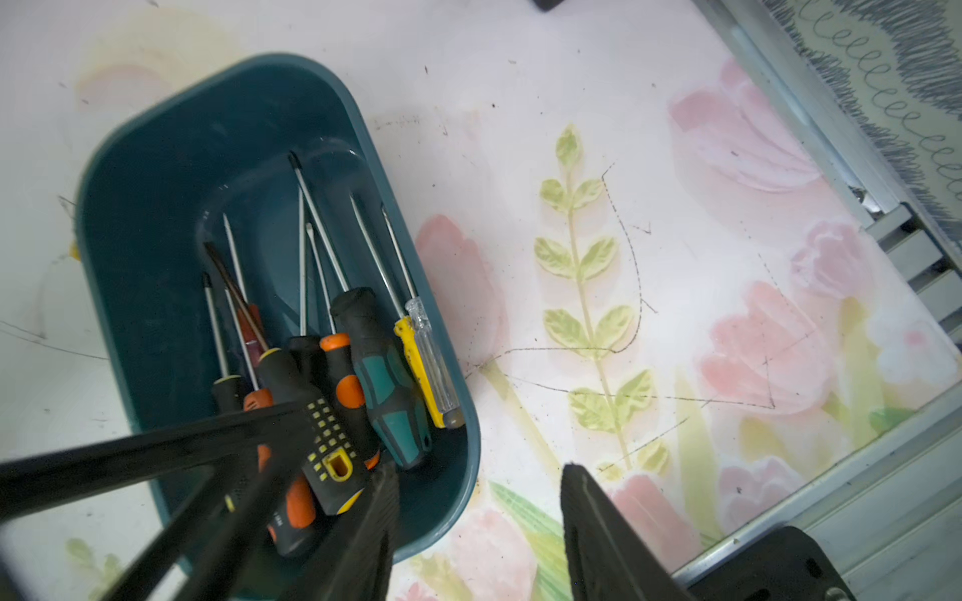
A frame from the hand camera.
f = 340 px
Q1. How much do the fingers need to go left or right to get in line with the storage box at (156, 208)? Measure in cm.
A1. 20.7 centimetres left.

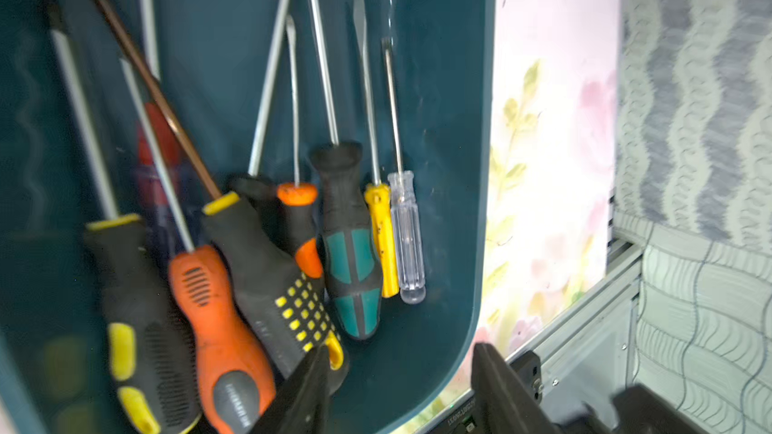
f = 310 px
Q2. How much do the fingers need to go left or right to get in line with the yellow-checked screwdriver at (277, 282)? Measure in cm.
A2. 5.5 centimetres left.

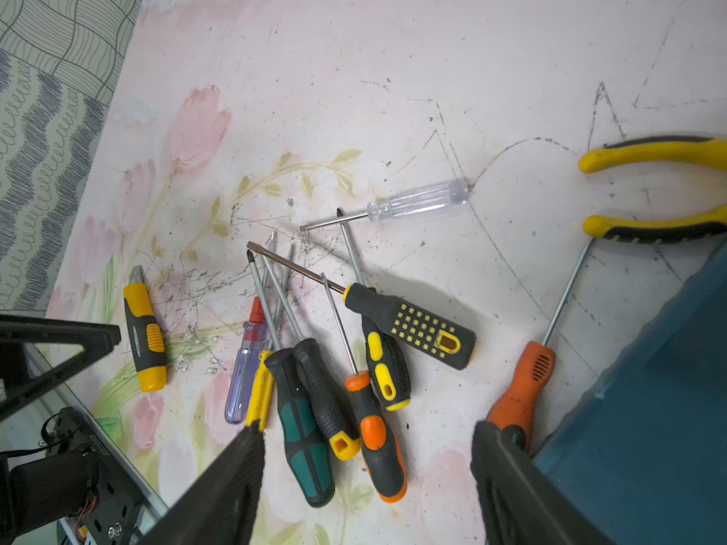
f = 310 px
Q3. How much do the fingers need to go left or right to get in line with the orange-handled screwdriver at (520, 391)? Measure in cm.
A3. 9.1 centimetres right.

